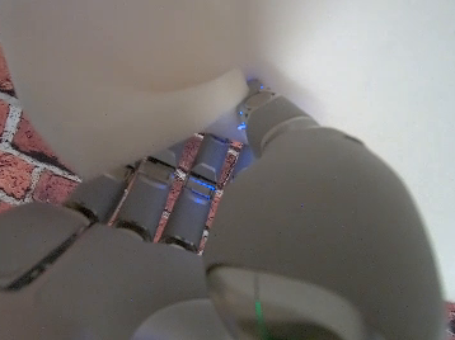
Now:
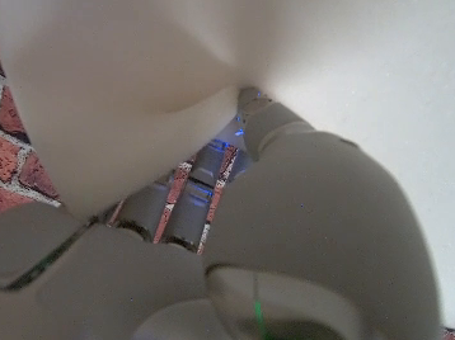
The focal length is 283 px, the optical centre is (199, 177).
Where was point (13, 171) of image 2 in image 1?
[27, 189]
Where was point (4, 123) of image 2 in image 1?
[20, 144]
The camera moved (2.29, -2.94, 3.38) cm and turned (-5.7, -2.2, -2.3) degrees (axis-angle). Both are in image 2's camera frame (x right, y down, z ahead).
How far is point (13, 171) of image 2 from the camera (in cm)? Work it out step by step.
Same point in image 1: (27, 189)
Lens distortion: small
With the camera's turn undone = (27, 189) rotated by (5.7, 2.2, 2.3) degrees = (41, 154)
Parallax in x = 41 − 13 = 28 px
Pixels from centre = 41 − 199 = -158 px
Depth = (focal length × move right − pixels from centre × move ahead) ÷ parallax = (283 × 2.29 − (-158) × 3.38) ÷ 28 = (648.07 − (-534.04)) ÷ 28 = 1182.11 ÷ 28 = 42.2 cm
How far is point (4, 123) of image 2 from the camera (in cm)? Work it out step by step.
Same point in image 1: (20, 144)
Lens distortion: small
With the camera's turn undone = (20, 144) rotated by (5.7, 2.2, 2.3) degrees = (34, 109)
Parallax in x = 34 − 4 = 30 px
Pixels from centre = 34 − 199 = -165 px
Depth = (focal length × move right − pixels from centre × move ahead) ÷ parallax = (283 × 2.29 − (-165) × 3.38) ÷ 30 = (648.07 − (-557.7)) ÷ 30 = 1205.77 ÷ 30 = 40.2 cm
